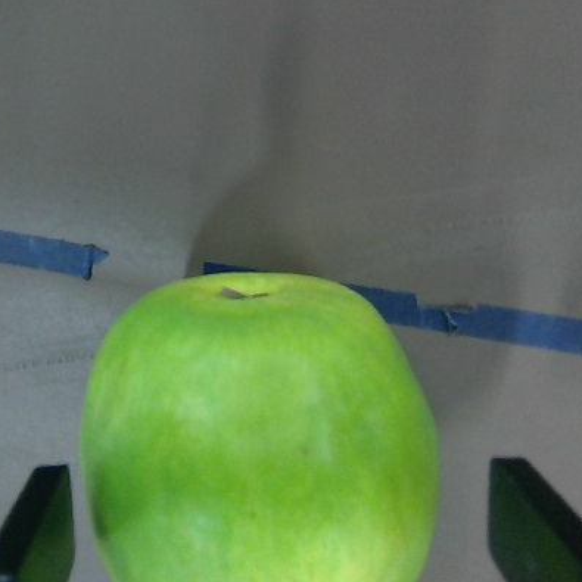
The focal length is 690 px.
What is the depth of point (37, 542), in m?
0.12
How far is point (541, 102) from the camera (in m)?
0.17
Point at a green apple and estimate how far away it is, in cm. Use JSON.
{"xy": [260, 444], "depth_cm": 12.5}
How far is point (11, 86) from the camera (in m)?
0.19
